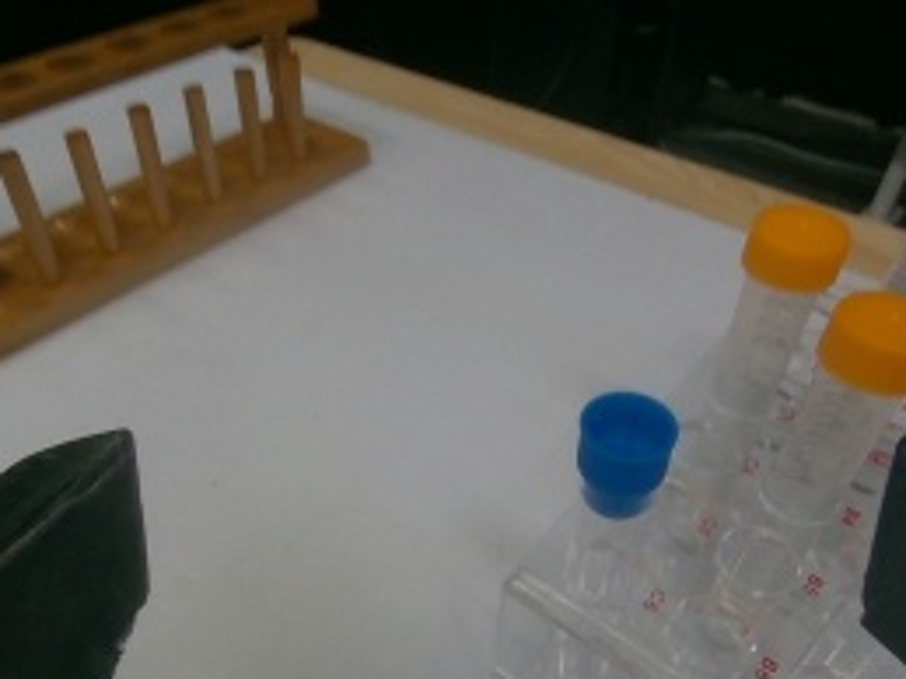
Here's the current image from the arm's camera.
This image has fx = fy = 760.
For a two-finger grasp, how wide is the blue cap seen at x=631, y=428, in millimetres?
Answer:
It's about 15 millimetres across.
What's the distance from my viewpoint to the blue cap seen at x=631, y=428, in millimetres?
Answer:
Roughly 129 millimetres.
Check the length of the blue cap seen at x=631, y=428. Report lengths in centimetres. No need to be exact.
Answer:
It measures roughly 2 centimetres.
